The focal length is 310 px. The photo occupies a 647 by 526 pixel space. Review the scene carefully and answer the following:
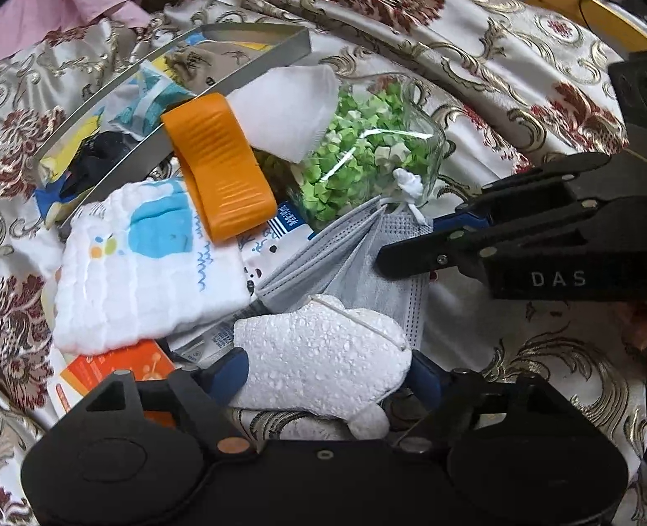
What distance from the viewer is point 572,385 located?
13.3 cm

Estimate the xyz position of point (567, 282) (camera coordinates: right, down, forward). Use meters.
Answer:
(0.079, 0.005, 0.078)

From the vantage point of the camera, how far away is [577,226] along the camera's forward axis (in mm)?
79

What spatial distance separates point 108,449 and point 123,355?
4.03 inches

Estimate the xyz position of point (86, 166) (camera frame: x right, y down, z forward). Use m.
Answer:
(-0.233, -0.099, 0.232)

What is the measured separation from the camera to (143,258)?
0.15m

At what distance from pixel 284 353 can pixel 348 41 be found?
35.4 centimetres

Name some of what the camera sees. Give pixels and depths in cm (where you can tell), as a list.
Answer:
- white bumpy pouch (322,355): 14.3 cm
- white whale-print towel (151,264): 14.8 cm
- metal tray (256,61): 27.3 cm
- patterned satin cloth (509,98): 21.4 cm
- orange ribbed band (218,164)

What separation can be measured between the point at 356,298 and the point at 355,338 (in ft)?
0.09

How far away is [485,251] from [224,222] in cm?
12.8

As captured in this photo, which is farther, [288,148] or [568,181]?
[288,148]

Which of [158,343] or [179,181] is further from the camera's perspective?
[179,181]

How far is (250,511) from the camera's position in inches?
1.52

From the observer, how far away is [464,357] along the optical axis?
6.36 inches

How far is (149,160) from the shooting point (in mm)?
243

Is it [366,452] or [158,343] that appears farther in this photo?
[158,343]

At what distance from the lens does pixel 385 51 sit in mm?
287

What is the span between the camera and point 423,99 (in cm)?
25.1
